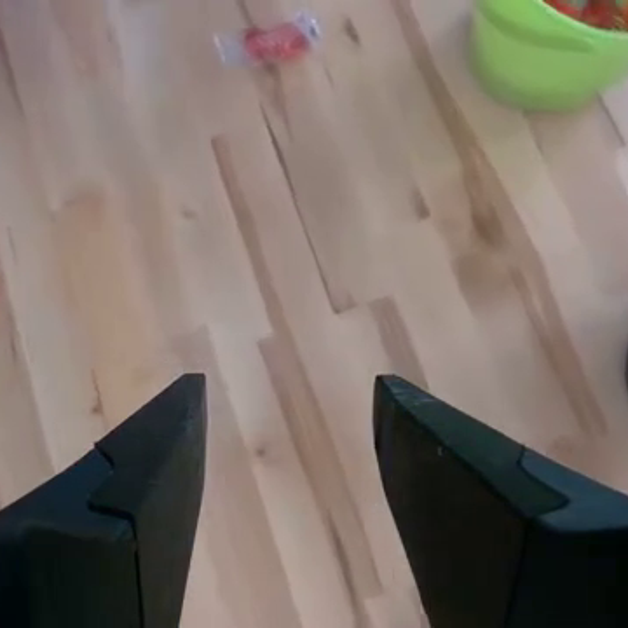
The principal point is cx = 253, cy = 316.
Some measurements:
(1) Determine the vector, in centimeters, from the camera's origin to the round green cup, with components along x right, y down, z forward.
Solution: (17.4, -14.6, 32.7)
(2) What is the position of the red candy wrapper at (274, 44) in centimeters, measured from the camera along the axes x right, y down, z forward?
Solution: (1.8, -20.2, 42.8)
